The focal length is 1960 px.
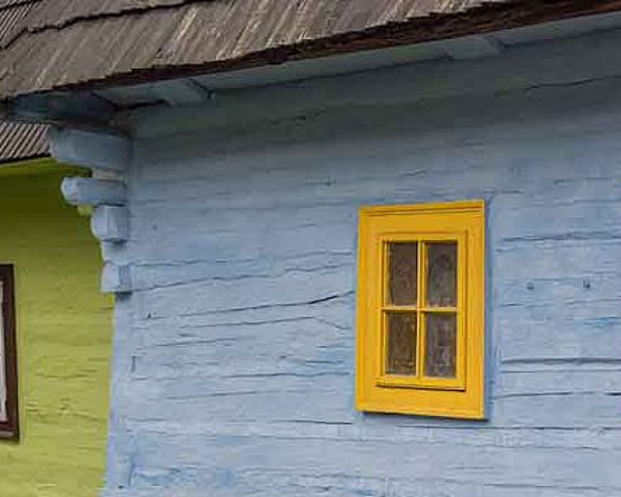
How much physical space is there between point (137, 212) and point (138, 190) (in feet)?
0.35

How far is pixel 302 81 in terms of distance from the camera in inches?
330

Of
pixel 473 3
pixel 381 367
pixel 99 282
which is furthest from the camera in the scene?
pixel 99 282

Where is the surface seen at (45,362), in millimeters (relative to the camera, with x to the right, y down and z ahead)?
(-1436, 617, 10579)

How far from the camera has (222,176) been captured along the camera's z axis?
8.79m

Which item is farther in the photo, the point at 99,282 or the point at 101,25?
the point at 99,282

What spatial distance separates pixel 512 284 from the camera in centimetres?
750

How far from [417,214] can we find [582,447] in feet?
3.97

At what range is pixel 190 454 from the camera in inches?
351

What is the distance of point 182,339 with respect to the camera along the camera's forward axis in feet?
29.4

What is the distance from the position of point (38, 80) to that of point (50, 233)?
7.02 ft

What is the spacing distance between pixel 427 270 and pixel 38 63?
6.72ft

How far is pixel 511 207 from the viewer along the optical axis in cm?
753

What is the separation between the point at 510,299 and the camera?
296 inches

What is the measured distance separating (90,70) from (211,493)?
6.49 ft

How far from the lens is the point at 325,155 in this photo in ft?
27.2

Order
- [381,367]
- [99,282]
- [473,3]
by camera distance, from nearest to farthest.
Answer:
[473,3] → [381,367] → [99,282]

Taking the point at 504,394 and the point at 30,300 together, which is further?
the point at 30,300

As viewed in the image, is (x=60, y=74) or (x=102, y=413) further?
(x=102, y=413)

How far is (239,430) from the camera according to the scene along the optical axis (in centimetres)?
866

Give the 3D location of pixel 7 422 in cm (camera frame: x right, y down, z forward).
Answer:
(-168, 96, 1082)

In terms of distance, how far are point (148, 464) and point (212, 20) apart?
7.45 feet

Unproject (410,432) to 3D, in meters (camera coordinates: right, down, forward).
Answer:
(0.40, 0.73, 7.88)
